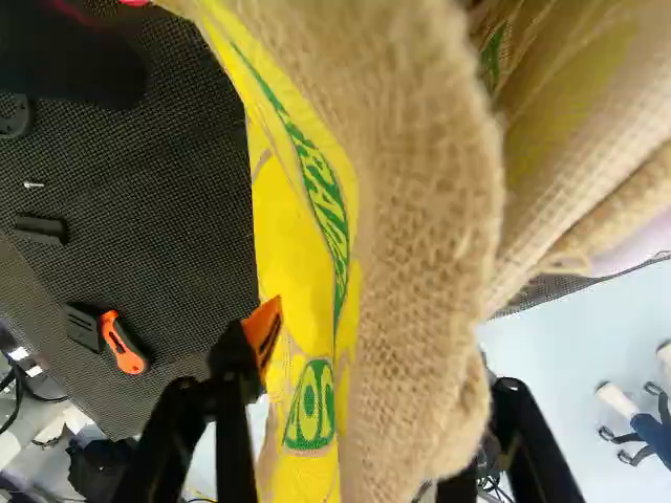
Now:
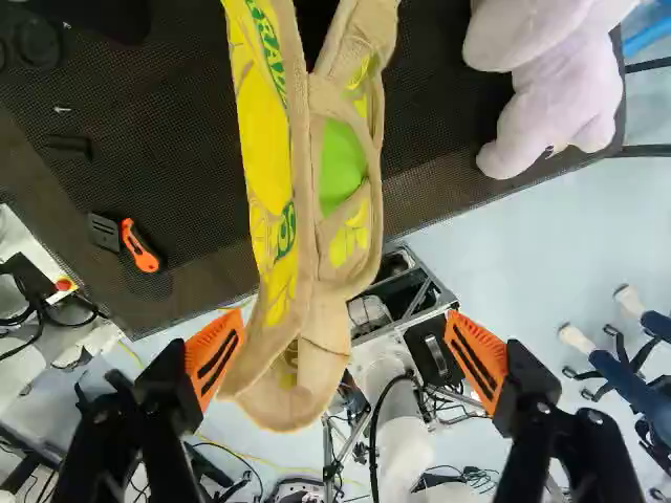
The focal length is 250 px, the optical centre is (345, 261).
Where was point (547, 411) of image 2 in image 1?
on the gripper
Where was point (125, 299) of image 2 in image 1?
[104, 398]
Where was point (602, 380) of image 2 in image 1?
[642, 444]
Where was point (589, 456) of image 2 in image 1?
on the gripper
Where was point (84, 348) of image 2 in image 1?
[65, 425]
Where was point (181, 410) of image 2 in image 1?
on the gripper
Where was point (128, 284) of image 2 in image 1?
[108, 382]
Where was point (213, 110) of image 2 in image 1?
[222, 189]
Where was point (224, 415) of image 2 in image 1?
hidden
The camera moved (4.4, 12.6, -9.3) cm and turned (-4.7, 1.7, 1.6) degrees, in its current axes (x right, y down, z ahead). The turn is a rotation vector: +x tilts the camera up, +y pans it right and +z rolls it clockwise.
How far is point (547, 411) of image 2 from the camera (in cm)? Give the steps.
Match in image 1: it moves with the camera, so can't triangulate
Depth ≈ 10.2 cm
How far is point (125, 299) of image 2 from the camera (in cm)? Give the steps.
Match in image 1: (104, 398)
Lens distortion: too large to triangulate
Depth ≈ 49.6 cm
